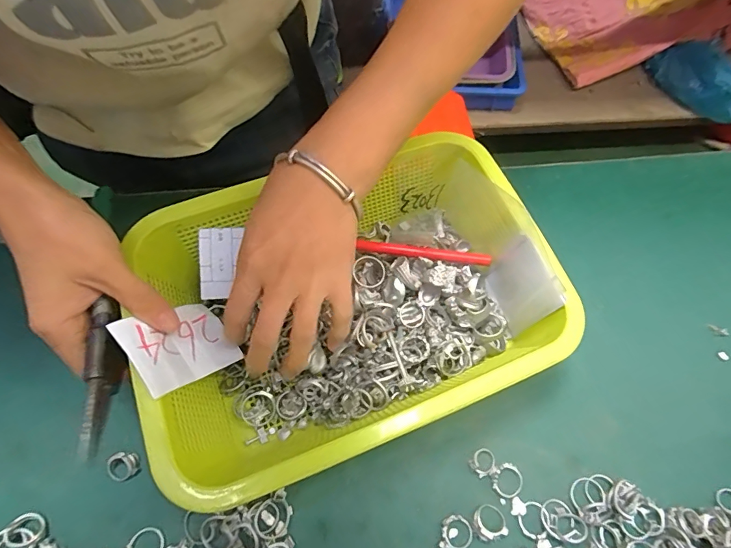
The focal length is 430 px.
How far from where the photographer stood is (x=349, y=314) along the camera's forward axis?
0.28 meters

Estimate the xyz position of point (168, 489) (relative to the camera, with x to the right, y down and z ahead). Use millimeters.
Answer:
(-99, 110, 233)

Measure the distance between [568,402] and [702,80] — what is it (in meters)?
1.17

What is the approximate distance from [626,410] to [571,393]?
4.2 centimetres

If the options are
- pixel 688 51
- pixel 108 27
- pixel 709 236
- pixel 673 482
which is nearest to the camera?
pixel 108 27

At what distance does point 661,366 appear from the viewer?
0.32 metres

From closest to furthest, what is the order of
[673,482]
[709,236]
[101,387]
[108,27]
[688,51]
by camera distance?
[108,27] → [101,387] → [673,482] → [709,236] → [688,51]

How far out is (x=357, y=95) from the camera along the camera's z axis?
0.27 metres

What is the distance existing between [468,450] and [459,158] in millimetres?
218

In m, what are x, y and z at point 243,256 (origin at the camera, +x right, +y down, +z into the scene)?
(-0.071, -0.011, 0.267)

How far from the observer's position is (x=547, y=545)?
0.898 ft

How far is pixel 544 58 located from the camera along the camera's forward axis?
118.0cm

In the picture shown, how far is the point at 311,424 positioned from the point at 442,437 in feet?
0.31

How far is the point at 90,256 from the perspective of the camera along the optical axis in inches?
10.24

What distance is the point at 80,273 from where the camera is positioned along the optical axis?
257 mm

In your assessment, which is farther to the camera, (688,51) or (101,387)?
(688,51)

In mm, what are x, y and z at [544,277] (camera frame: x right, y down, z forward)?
(122, 2, 283)

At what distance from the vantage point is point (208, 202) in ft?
1.03

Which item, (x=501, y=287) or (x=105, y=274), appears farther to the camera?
(x=501, y=287)

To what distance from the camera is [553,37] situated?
1.25 metres

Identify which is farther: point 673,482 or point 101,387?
point 673,482

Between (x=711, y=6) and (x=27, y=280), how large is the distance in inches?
63.75

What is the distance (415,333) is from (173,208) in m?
0.19
